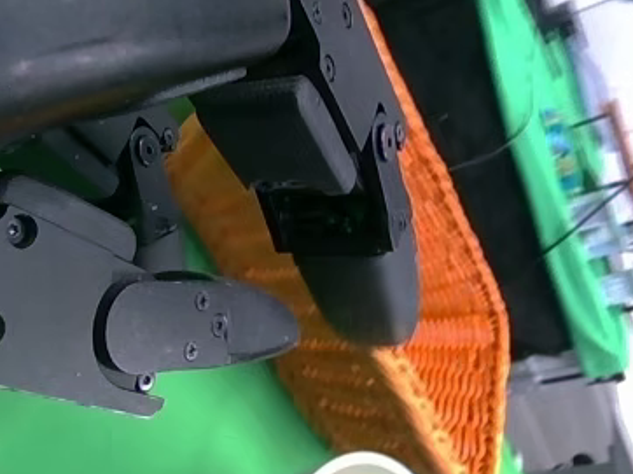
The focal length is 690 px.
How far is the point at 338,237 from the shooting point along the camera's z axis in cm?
13.7

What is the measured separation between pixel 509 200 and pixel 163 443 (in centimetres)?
76.9

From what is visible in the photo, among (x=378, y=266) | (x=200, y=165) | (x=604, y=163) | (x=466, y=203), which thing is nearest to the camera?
(x=378, y=266)

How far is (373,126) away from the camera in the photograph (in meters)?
0.13

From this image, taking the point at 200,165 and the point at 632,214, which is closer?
the point at 200,165

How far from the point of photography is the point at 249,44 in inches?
3.27

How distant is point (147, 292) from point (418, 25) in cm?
85.1

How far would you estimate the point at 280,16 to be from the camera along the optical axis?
0.09 metres

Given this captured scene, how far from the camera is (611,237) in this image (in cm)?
103.3

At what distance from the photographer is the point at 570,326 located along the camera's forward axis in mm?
1032

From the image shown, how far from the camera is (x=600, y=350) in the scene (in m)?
1.04

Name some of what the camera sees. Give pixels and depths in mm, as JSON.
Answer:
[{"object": "basket", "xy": [453, 369], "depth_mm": 490}]

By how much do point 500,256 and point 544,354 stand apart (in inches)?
7.45

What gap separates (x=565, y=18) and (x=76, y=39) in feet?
5.88

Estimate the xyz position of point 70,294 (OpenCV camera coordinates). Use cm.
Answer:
(-3.4, 0.8, 9.4)

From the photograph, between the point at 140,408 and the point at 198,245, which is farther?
the point at 198,245

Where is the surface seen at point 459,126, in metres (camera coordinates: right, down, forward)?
(0.196, -0.152, 0.950)

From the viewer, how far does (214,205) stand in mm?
347
